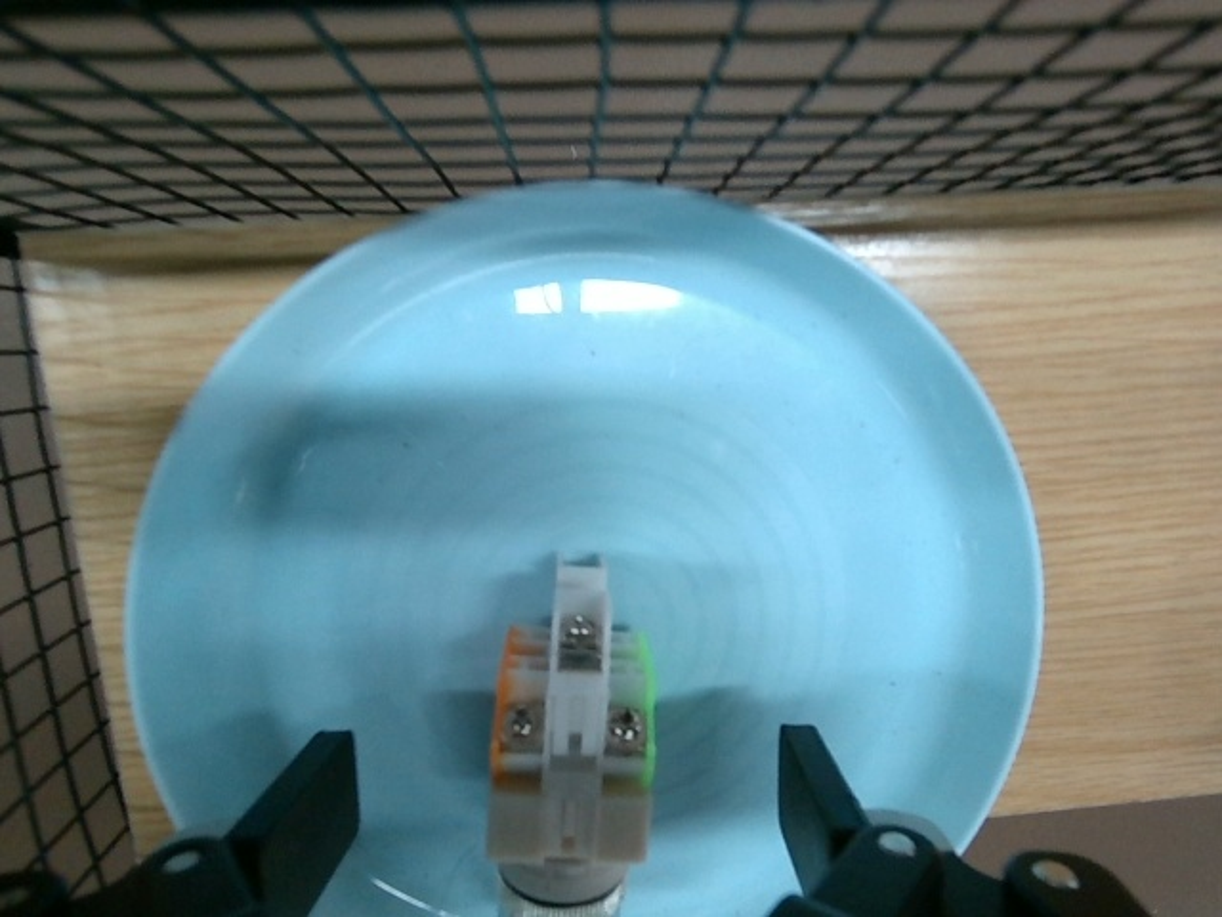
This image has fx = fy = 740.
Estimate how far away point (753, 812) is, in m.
0.176
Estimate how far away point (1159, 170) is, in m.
0.153
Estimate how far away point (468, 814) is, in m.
0.172
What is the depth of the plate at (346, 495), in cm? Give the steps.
True span ≈ 18.1 cm
Edges: (134, 549), (1037, 549)
Apparent span = 1037 - 134 = 903 px
Depth = focal length × true span / apparent span = 740 × 18.1 / 903 = 14.8 cm
